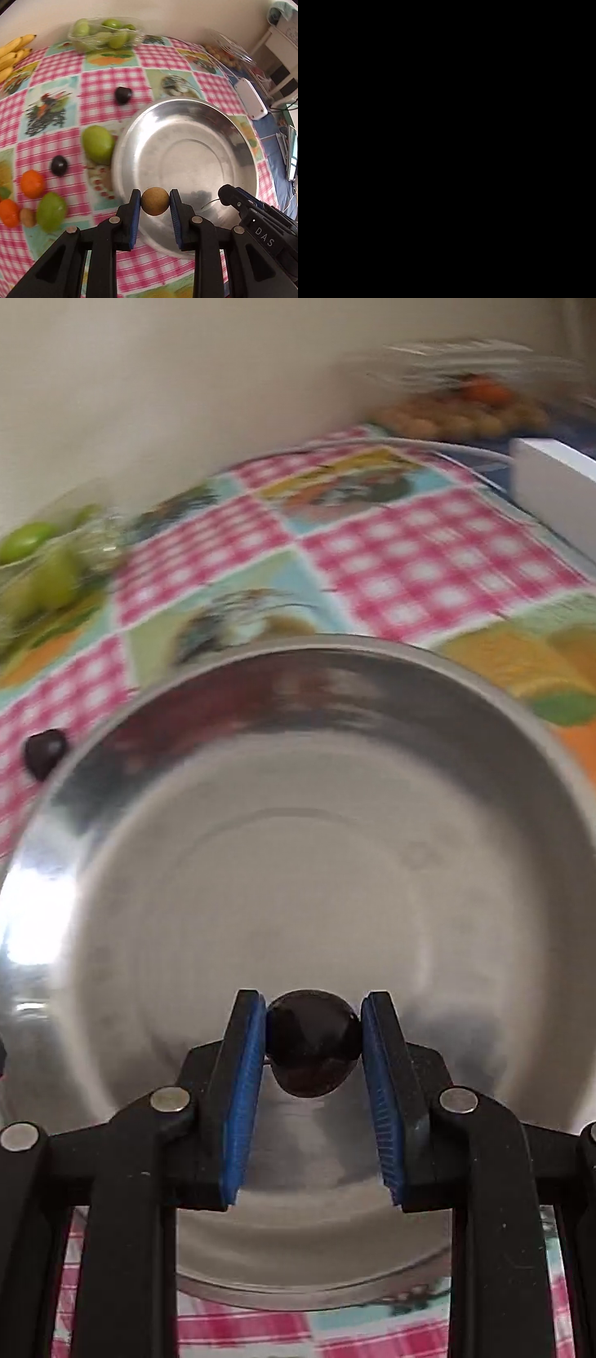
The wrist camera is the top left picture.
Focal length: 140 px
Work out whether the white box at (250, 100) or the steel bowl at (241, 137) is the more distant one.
white box
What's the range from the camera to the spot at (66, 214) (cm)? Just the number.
14.3
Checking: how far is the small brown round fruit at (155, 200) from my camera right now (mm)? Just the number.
104
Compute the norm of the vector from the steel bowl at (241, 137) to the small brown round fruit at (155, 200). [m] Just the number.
0.203
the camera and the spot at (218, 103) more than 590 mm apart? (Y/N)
N
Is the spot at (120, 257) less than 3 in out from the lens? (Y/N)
N
